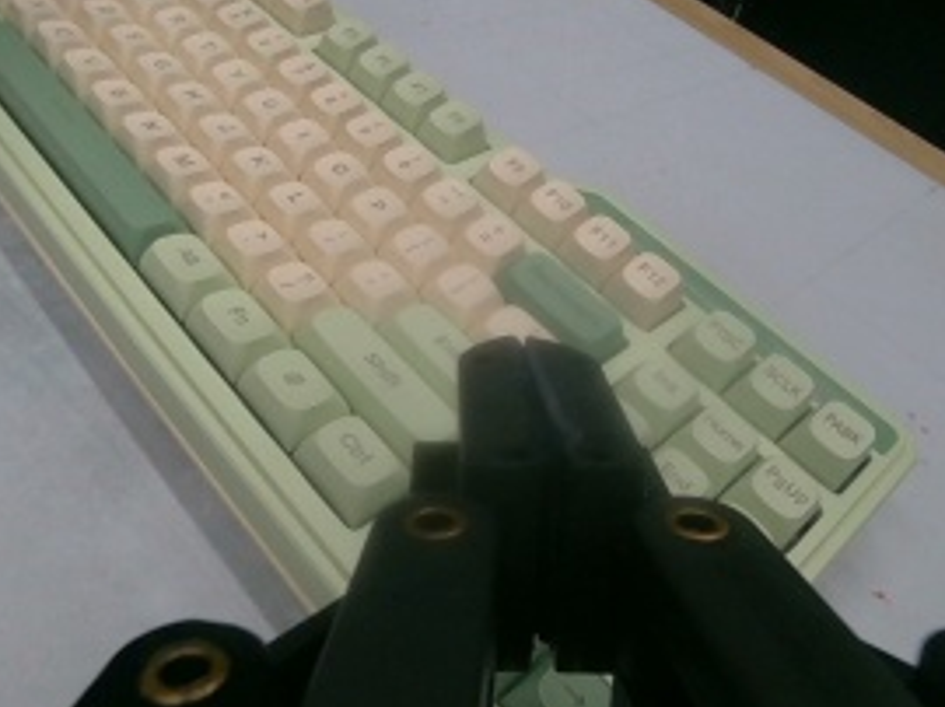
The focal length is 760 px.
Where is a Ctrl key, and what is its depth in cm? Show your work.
Pixel: (351, 463)
Opposite edges: (323, 491), (383, 443)
Apparent size = √((383 - 323)² + (491 - 443)²) = 77 px
True size ≈ 1.7 cm
Depth = focal length × true size / apparent size = 760 × 1.7 / 77 = 16.8 cm
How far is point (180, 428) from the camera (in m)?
0.184
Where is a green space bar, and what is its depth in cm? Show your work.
Pixel: (113, 190)
Opposite edges: (41, 153), (89, 113)
Apparent size = √((89 - 41)² + (153 - 113)²) = 62 px
True size ≈ 1.8 cm
Depth = focal length × true size / apparent size = 760 × 1.8 / 62 = 22.1 cm
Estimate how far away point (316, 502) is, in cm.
16.4
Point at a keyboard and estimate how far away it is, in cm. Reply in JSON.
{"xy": [295, 229], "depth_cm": 21.0}
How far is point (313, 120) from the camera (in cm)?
23.8
